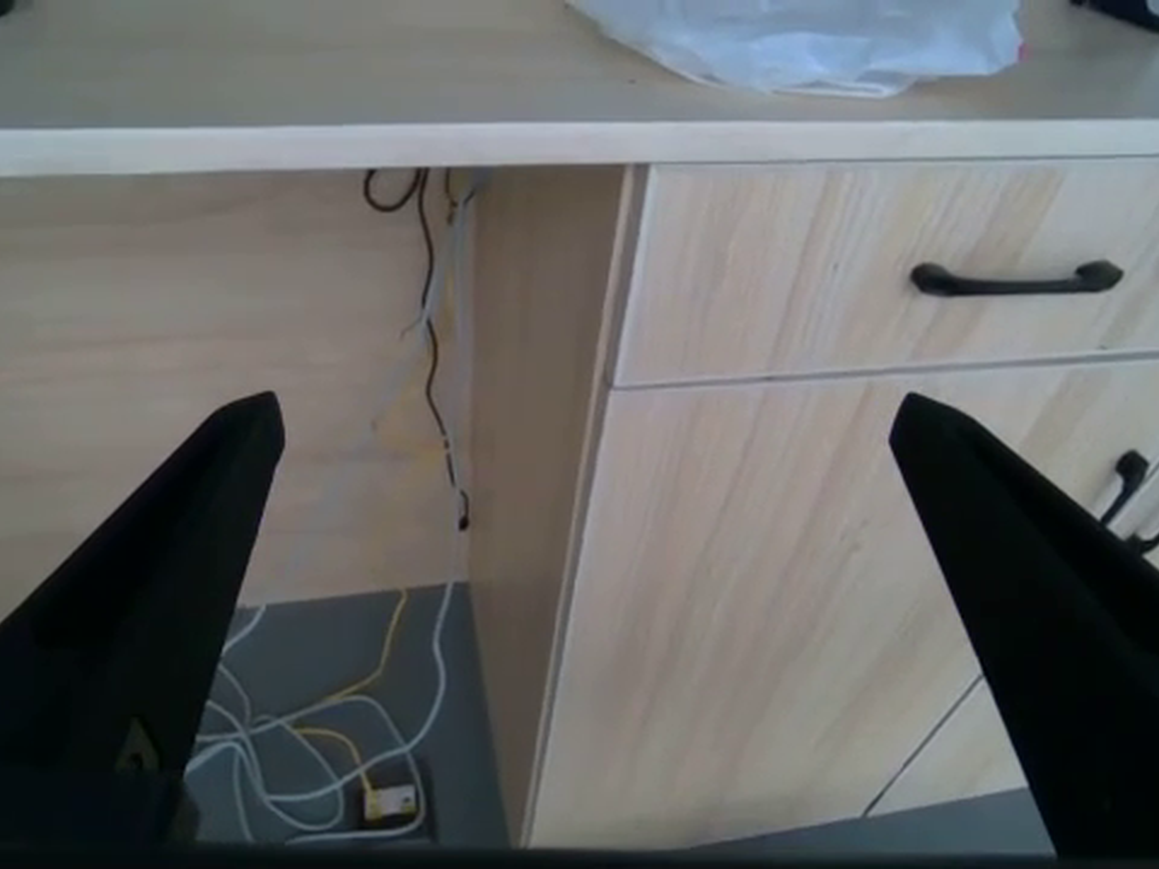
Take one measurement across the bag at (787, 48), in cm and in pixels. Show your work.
Real size ≈ 17.7 cm
Edges: (636, 48), (1020, 48)
Size in the image = 1020 - 636 = 384 px
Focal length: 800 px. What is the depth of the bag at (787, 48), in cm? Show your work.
Depth = focal length · real size / size in the image = 800 · 17.7 / 384 = 36.9 cm
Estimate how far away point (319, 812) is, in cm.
104.2
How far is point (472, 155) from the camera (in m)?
0.334
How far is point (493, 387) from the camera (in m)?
0.821
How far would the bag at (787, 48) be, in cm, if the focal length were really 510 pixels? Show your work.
Depth = focal length · real size / size in the image = 510 · 17.7 / 384 = 23.5 cm
